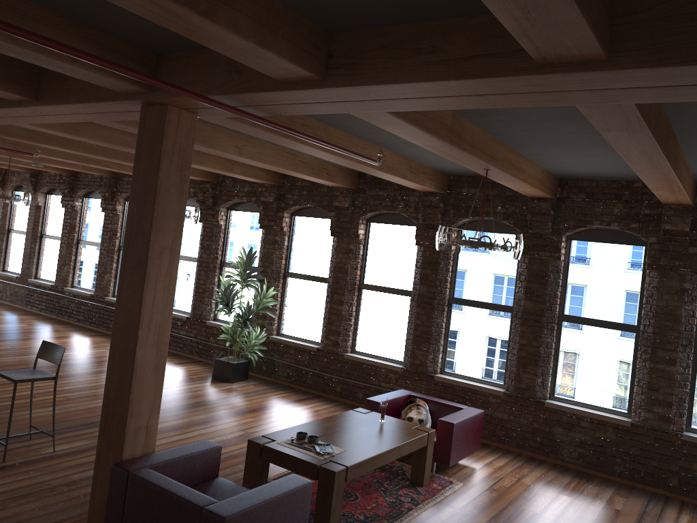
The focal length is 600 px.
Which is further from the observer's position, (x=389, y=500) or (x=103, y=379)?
(x=103, y=379)

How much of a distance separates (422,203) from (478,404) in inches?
107

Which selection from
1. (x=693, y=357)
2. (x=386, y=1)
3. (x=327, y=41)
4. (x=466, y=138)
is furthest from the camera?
(x=693, y=357)

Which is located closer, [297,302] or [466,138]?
[466,138]

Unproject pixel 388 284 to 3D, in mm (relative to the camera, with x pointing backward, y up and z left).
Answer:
(-8831, -752, -593)

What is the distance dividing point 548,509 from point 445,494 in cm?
98

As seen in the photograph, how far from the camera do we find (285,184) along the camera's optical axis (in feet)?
32.1

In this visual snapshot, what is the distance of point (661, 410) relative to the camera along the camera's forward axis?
659 cm

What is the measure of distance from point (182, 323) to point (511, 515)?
7079 millimetres

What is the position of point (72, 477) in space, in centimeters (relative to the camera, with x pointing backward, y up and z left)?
(-516, -209, 236)

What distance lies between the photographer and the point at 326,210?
9.28m

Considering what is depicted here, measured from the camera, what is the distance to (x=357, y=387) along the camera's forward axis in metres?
8.73

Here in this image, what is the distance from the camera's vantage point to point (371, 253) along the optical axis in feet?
29.7

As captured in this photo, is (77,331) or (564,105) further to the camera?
(77,331)

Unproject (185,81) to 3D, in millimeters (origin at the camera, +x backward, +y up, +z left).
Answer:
(-3971, 1002, 1074)

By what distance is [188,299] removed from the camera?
1109 centimetres

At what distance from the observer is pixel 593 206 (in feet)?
23.4

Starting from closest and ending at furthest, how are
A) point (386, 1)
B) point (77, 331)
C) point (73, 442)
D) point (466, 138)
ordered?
1. point (386, 1)
2. point (466, 138)
3. point (73, 442)
4. point (77, 331)

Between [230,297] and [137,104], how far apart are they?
5.19 meters

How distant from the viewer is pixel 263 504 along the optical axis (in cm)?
374

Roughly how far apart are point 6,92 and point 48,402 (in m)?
3.99

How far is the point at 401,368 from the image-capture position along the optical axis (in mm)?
8380

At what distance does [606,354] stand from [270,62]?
576 centimetres
